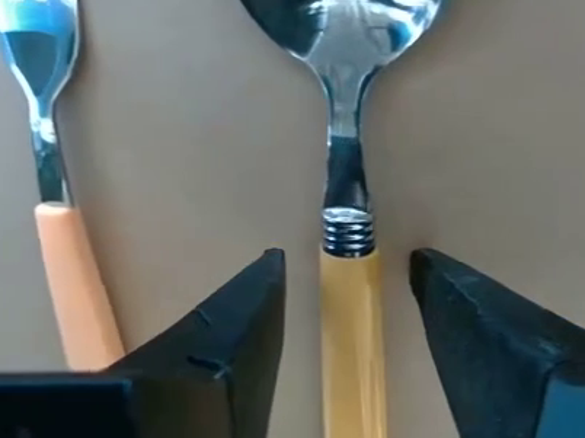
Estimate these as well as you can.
- Is the fork at (44,111) positioned less than 20 centimeters from the arm's fingertips?
- yep
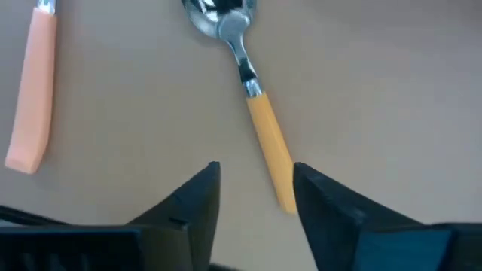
- Is the spoon at (252,98) positioned less than 13 centimeters from the arm's fingertips?
- yep
